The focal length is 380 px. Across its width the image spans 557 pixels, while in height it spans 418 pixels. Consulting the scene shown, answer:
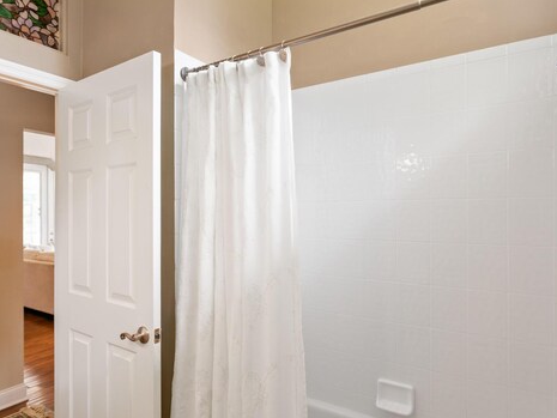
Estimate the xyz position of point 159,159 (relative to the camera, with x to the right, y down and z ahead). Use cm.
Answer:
(-46, -19, 144)

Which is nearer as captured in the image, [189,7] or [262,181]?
[262,181]

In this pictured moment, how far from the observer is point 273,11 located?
220 centimetres

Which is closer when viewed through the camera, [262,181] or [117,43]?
[262,181]

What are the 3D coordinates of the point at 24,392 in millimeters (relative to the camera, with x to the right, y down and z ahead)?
(-1907, 1374, 2789)

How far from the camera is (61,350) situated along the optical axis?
5.99ft

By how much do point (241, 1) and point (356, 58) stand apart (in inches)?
26.4

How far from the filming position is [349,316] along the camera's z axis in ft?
6.34

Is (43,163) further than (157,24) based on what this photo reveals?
Yes

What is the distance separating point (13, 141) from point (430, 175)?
2856 mm

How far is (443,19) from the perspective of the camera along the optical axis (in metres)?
1.74

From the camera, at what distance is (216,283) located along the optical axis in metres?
1.46

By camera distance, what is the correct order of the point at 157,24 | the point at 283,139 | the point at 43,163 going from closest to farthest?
the point at 283,139
the point at 157,24
the point at 43,163

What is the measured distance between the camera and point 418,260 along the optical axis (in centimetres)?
177

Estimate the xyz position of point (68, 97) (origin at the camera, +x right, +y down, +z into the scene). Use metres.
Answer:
(-1.03, -0.55, 1.80)

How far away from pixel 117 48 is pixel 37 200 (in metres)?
6.80

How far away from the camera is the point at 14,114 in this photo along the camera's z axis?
274 cm

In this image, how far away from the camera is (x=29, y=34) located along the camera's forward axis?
1.71 m

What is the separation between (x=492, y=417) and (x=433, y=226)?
779 mm

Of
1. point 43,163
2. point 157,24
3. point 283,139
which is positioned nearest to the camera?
point 283,139

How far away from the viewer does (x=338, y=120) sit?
195 centimetres

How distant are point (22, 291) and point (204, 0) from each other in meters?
2.50

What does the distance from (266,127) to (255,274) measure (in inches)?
20.7
